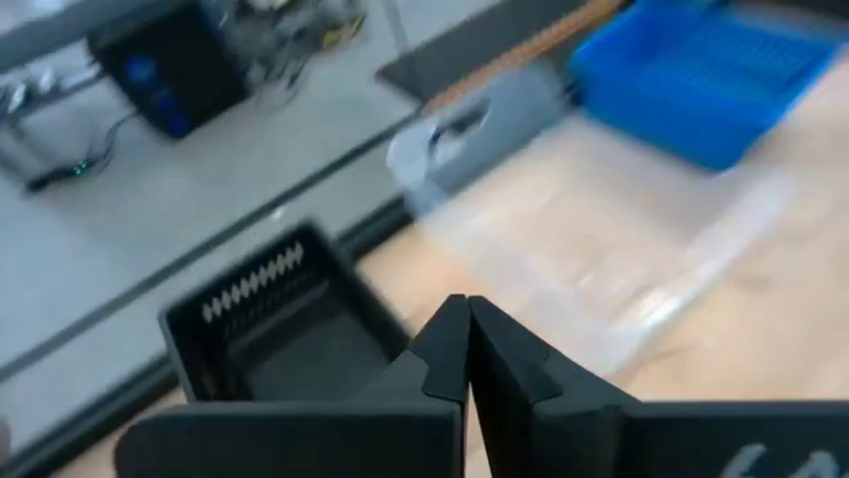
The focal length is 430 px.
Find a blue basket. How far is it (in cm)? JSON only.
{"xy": [691, 77], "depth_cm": 38.1}
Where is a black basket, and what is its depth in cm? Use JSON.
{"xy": [284, 332], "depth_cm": 30.2}
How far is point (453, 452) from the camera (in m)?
0.037
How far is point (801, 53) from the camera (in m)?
0.319
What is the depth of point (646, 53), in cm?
39.6
